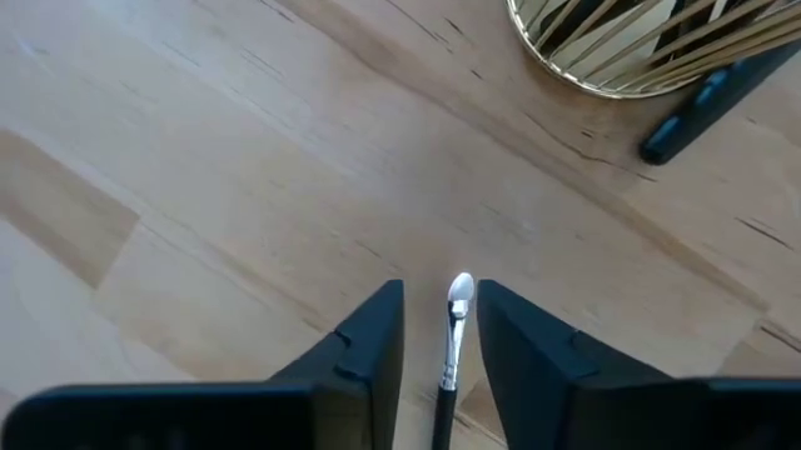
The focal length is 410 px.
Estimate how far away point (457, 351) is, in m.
0.130
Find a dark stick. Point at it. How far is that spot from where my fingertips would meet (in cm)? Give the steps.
Where the fingertips would meet: at (449, 295), depth ≈ 10.9 cm
Dark stick: at (702, 106), depth ≈ 11.7 cm
Forward = object depth − fingertip depth = 11.7 − 10.9 = 0.8 cm
Right of the fingertips ≈ 7.5 cm
Down from the fingertips ≈ -5.4 cm
Distance = √(forward² + right² + down²) = √(0.8² + 7.5² + (-5.4)²) = 9.3 cm
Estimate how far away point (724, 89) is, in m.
0.116
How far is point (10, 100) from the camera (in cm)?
12.6
